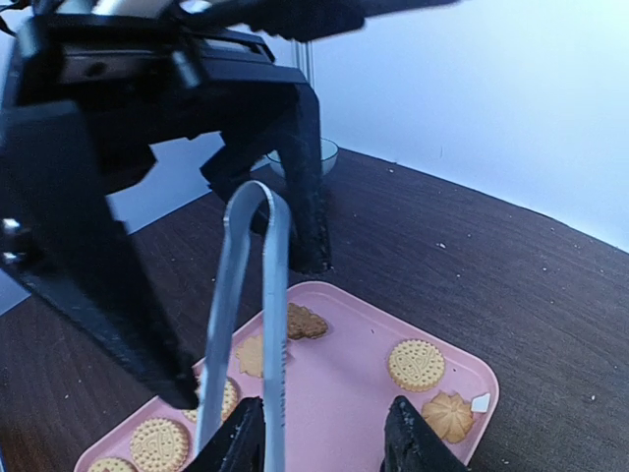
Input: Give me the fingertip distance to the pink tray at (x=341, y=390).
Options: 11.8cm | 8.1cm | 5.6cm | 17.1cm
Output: 17.1cm
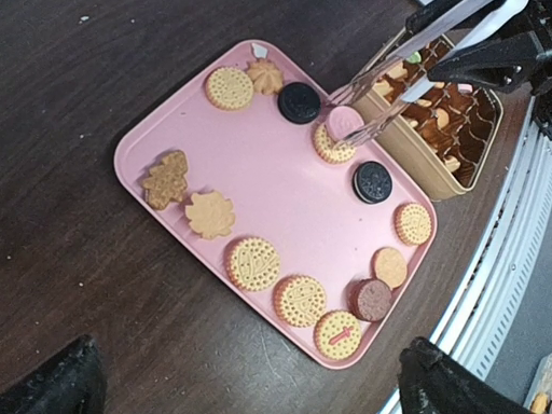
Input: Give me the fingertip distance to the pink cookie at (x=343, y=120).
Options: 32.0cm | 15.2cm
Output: 32.0cm
